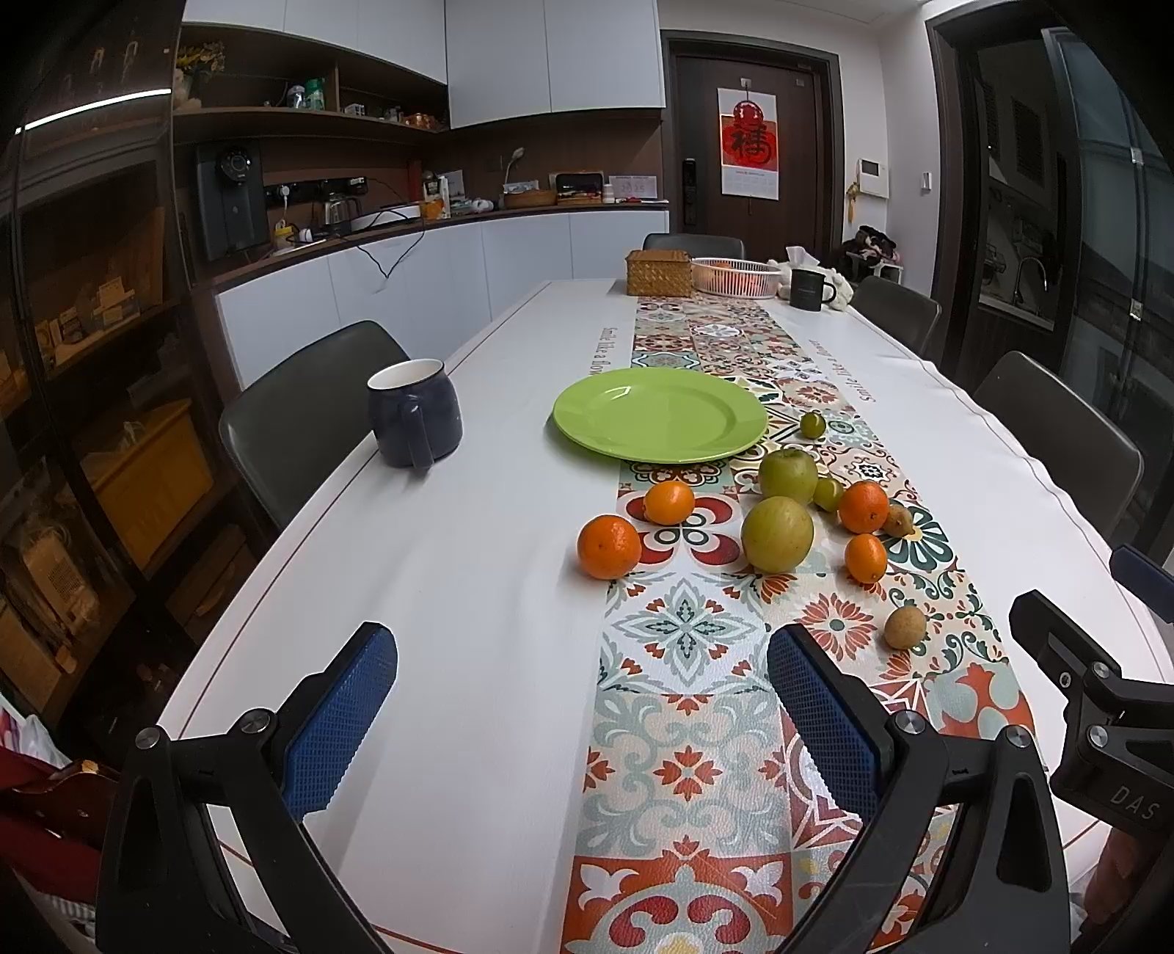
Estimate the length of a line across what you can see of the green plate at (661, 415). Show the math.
Actual size ≈ 21.9 cm
Edges: (553, 410), (767, 420)
Size in the image = √((767 - 553)² + (420 - 410)²) = 214 px
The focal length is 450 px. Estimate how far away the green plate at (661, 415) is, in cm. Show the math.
Depth = focal length × actual size / size in the image = 450 × 21.9 / 214 = 46.1 cm
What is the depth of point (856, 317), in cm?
91.2
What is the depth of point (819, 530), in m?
0.316
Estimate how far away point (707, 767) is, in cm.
18.5
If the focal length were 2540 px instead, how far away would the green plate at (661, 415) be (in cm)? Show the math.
Depth = focal length × actual size / size in the image = 2540 × 21.9 / 214 = 259.9 cm
